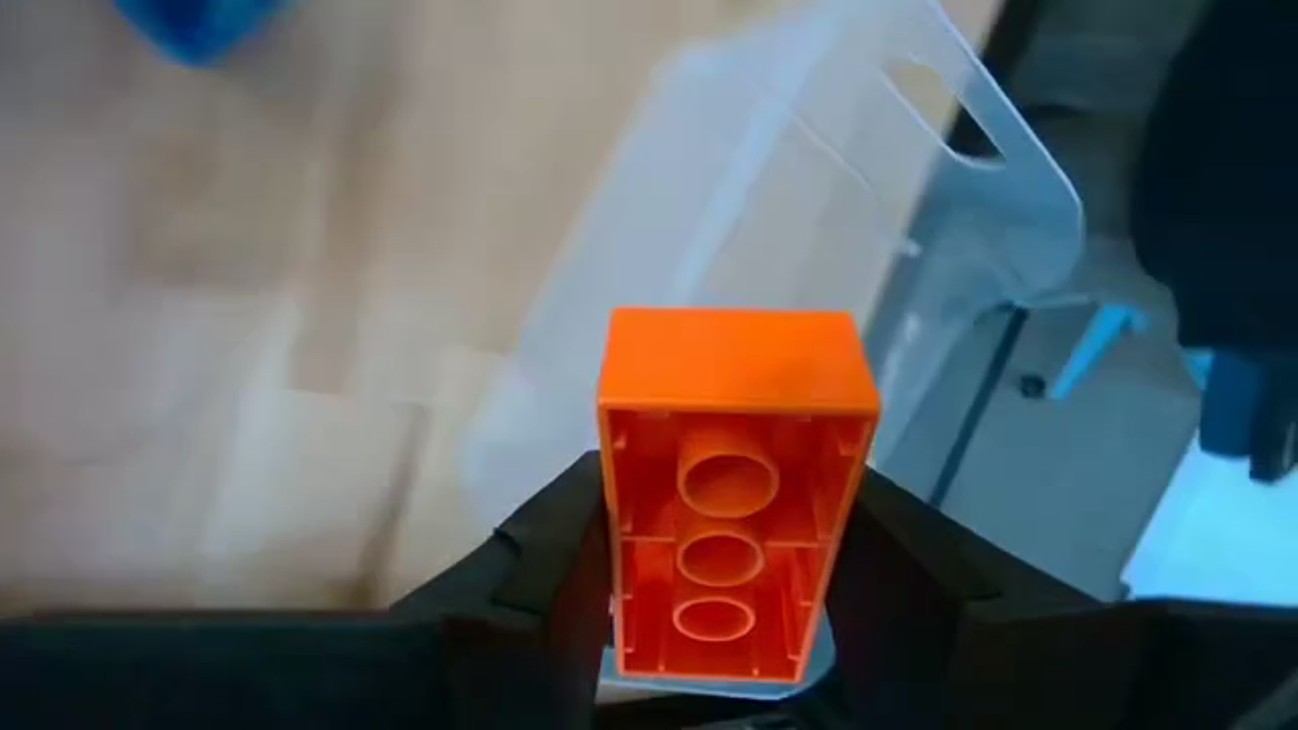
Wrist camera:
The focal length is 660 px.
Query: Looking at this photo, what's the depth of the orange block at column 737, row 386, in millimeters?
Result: Maybe 77 mm.
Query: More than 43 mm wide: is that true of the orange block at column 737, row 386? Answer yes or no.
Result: no
